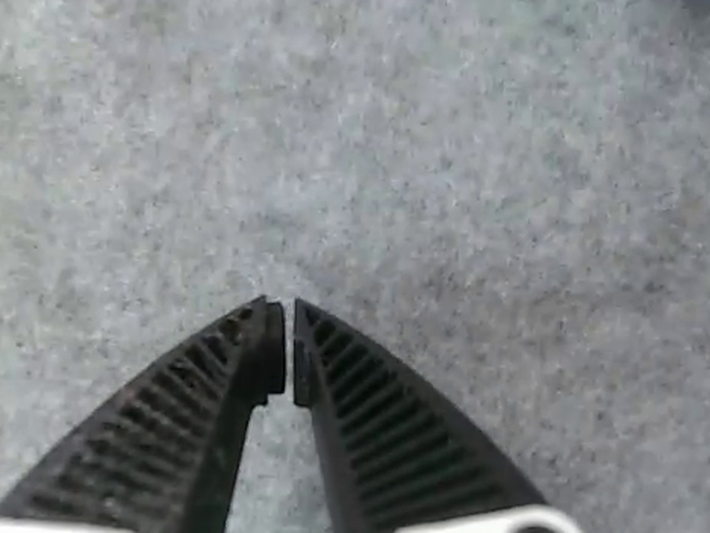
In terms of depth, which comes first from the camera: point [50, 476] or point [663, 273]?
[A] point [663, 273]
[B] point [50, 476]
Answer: B
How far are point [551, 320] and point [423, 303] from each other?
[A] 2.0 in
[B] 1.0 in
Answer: B
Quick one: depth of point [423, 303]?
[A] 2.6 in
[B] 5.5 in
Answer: B
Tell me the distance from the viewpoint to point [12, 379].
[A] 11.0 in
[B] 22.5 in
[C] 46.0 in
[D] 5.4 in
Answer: D
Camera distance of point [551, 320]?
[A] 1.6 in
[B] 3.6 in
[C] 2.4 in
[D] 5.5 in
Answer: D
